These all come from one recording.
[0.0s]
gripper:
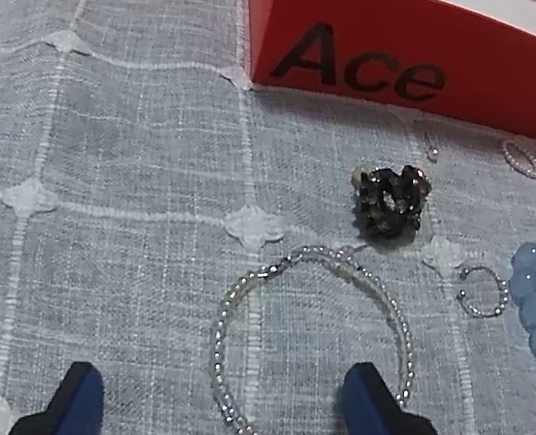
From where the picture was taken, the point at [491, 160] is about 0.20 m away.
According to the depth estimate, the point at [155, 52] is 0.18 m from the camera.
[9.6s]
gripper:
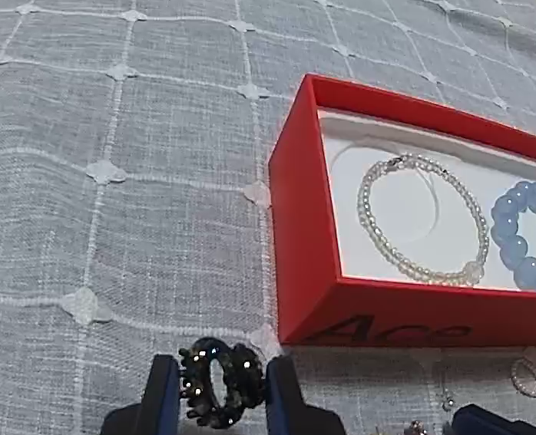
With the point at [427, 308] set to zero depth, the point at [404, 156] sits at 0.05 m.
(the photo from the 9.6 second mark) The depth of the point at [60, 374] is 0.14 m.
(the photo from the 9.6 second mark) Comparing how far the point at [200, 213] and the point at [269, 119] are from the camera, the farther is the point at [269, 119].
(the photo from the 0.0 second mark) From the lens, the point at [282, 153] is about 0.17 m away.
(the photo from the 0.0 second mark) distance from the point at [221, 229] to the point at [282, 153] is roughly 0.04 m
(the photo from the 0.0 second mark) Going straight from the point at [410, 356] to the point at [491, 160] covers 0.11 m.
